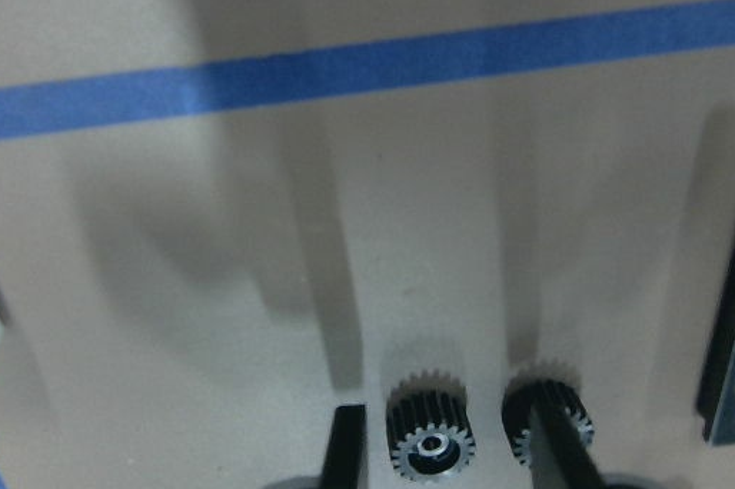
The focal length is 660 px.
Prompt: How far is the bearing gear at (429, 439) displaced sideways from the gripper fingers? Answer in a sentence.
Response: The side offset from the fingertips to the bearing gear at (429, 439) works out to 0.4 cm left.

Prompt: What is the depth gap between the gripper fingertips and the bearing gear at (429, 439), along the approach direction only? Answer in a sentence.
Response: To be level with the bearing gear at (429, 439), the gripper must still advance 0.9 cm.

